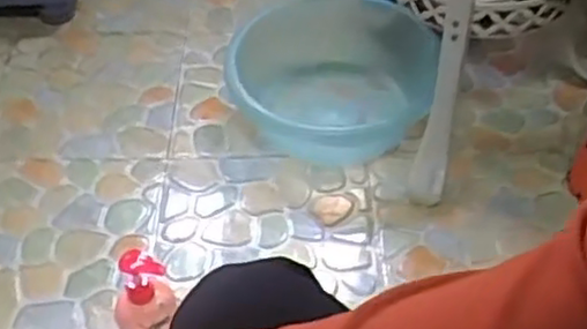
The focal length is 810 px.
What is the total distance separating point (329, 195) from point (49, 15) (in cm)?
67.0

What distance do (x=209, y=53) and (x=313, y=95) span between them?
235 mm

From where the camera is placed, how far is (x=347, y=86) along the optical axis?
136.4 centimetres

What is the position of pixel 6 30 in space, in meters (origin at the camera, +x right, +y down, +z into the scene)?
(-0.530, -0.248, 1.481)

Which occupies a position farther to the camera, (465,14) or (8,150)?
(8,150)

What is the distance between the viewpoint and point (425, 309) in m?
0.258

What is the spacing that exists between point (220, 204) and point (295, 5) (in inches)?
15.64

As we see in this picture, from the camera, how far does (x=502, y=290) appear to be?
0.247m

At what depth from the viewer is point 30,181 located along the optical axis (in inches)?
47.63

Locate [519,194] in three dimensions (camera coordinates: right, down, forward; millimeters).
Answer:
(326, 43, 1170)

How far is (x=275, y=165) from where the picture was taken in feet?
4.070

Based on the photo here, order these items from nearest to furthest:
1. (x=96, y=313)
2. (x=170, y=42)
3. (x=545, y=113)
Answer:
(x=96, y=313), (x=545, y=113), (x=170, y=42)

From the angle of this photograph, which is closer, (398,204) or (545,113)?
(398,204)

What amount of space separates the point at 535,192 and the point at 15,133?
2.640 feet

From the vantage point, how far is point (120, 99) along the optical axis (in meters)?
1.334

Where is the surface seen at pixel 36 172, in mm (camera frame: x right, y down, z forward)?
(-390, 12, 1222)

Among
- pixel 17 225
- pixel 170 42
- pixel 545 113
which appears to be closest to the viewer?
pixel 17 225

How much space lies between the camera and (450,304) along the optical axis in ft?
0.838

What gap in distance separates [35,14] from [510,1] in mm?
880

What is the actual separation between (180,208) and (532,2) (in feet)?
1.835

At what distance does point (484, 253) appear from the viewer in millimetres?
1108

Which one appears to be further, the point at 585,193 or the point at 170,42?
the point at 170,42

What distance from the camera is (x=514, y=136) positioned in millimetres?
1273
